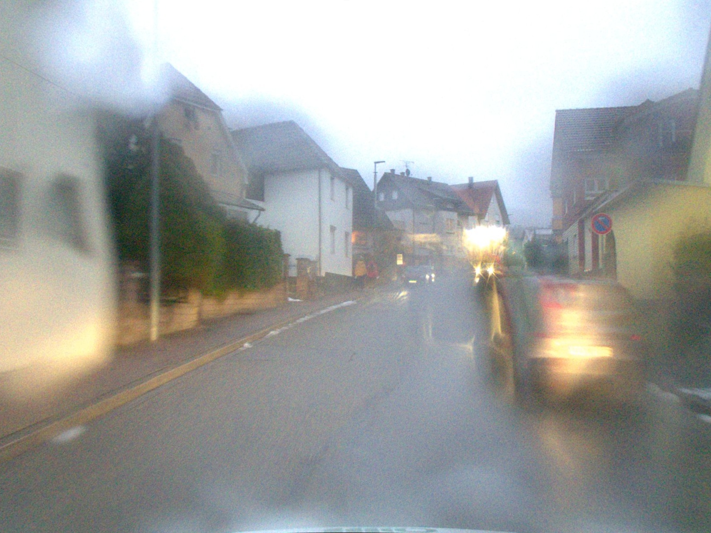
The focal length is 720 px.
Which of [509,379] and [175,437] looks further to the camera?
[509,379]

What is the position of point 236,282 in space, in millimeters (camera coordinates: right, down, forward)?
(-3242, 413, 19503)

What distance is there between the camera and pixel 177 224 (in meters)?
14.6

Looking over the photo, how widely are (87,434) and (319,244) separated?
2778cm

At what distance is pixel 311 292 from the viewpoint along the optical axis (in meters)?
30.4

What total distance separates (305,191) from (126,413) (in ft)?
91.2

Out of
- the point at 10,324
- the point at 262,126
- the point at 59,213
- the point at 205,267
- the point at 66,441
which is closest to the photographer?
the point at 66,441

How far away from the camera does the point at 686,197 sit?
2041 cm

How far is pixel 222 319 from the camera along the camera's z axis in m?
17.6

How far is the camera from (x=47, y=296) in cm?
982

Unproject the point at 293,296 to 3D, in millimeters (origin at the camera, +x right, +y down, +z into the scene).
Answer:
(-2579, 1202, 29759)

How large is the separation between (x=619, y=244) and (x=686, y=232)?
4.60 meters

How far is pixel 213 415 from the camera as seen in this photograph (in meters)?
7.42

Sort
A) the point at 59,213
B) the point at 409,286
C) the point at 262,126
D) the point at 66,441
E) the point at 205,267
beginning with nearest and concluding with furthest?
the point at 66,441, the point at 59,213, the point at 205,267, the point at 262,126, the point at 409,286

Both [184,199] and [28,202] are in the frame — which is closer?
[28,202]

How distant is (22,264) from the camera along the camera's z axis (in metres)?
9.20

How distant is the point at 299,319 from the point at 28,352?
34.7 ft

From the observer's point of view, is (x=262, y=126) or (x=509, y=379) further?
(x=262, y=126)

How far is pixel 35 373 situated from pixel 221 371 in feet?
8.23

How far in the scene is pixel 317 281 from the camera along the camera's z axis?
1245 inches

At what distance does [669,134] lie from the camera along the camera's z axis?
134 feet

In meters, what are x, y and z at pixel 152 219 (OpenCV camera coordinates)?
(-4.15, -0.92, 14.55)

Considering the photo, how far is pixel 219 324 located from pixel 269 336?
1413 millimetres
